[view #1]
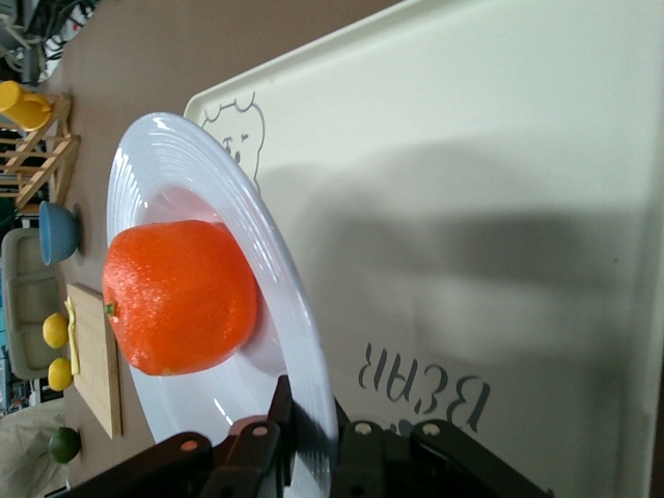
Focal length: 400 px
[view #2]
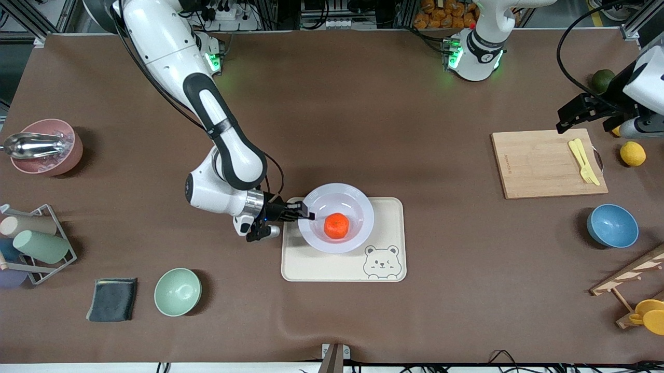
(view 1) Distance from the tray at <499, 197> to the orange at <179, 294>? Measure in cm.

14.4 centimeters

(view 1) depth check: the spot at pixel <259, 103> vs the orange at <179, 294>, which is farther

the spot at pixel <259, 103>

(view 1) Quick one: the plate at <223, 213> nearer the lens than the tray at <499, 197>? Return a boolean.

true

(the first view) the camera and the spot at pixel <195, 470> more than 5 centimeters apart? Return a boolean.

true

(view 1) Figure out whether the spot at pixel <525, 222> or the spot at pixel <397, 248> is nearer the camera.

the spot at pixel <525, 222>

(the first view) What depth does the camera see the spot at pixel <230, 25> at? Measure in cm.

35.0 centimeters

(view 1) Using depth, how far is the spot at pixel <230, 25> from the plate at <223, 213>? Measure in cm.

28.9 centimeters

